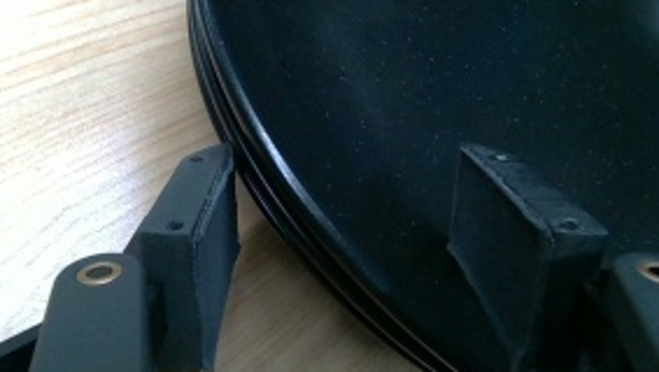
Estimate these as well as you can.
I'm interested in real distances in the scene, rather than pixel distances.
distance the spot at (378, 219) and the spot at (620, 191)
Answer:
10.5 centimeters.
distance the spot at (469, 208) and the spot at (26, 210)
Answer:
9.7 centimeters.
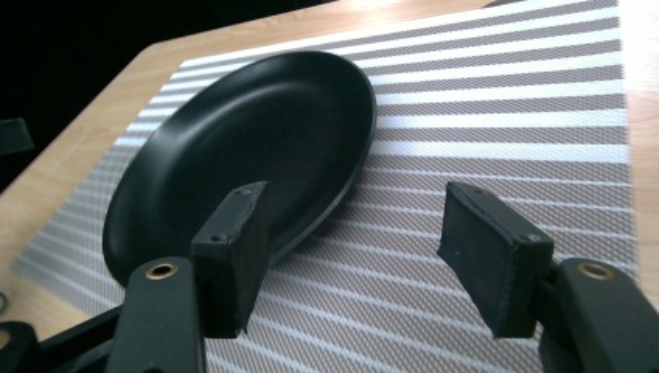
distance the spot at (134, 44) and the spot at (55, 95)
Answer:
30.6 centimeters.
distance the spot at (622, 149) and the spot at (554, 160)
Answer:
2.7 centimeters.
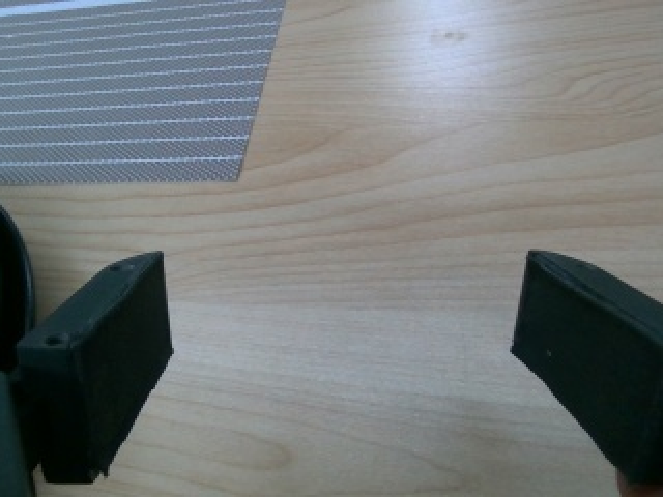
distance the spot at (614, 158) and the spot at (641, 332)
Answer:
12.7 centimeters.
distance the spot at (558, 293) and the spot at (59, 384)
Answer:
8.5 centimeters.
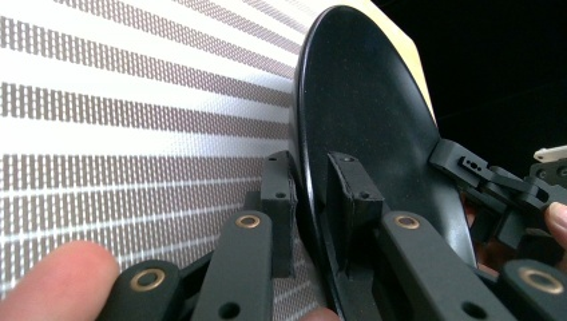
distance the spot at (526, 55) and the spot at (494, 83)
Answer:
11.4 centimeters.
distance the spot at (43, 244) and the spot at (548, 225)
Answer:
28.5 centimeters.
